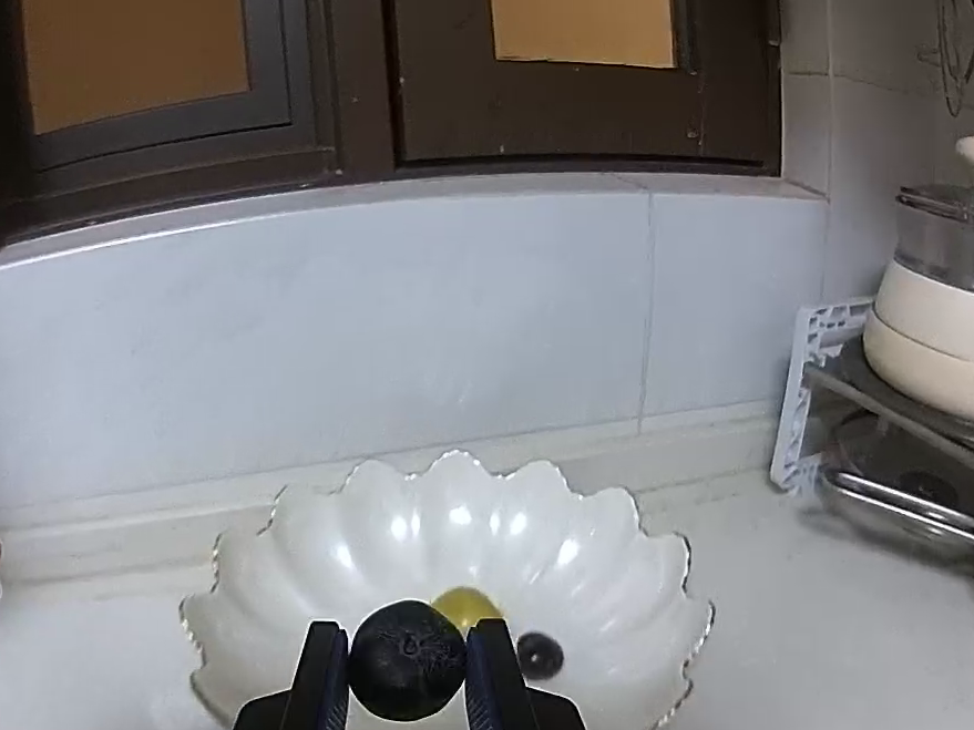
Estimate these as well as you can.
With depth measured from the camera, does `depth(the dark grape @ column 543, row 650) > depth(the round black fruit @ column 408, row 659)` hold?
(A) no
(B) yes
B
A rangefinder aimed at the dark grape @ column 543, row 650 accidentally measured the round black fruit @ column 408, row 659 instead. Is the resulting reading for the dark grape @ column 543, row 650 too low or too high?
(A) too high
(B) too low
B
